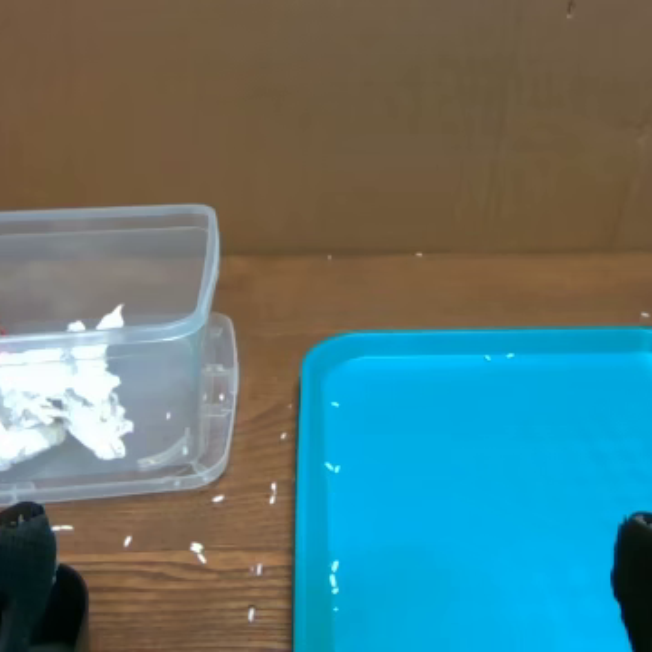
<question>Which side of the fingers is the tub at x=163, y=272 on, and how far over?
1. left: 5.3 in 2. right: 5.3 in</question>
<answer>1. left: 5.3 in</answer>
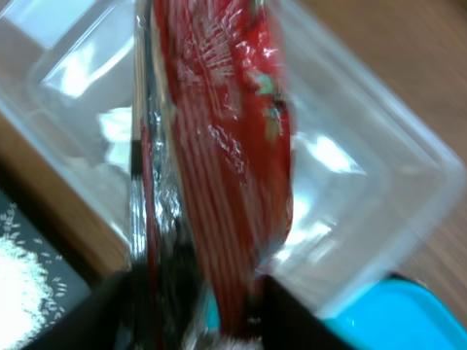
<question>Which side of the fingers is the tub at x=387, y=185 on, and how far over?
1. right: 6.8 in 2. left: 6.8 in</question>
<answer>1. right: 6.8 in</answer>
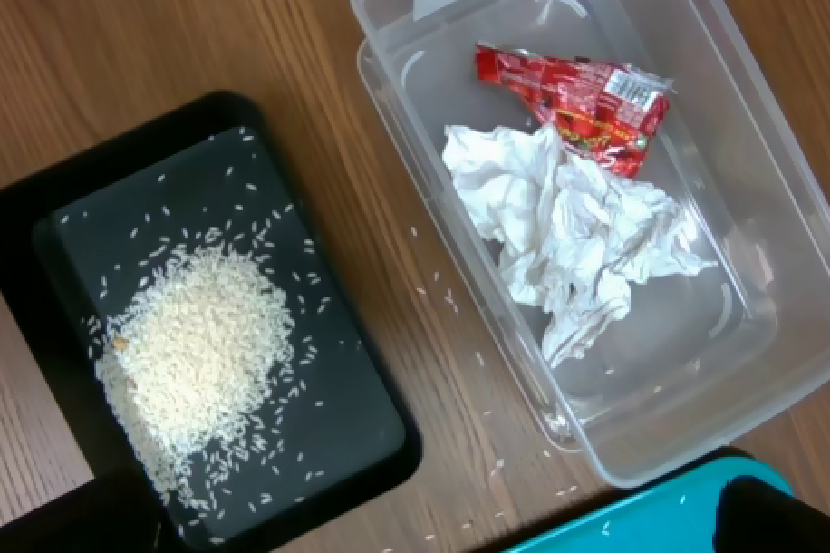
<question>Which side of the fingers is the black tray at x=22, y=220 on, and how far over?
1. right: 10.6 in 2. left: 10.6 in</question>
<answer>2. left: 10.6 in</answer>
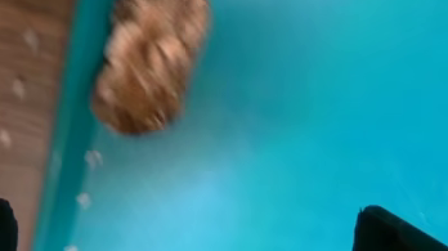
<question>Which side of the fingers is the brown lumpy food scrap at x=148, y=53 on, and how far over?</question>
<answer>Left: 0.5 in.</answer>
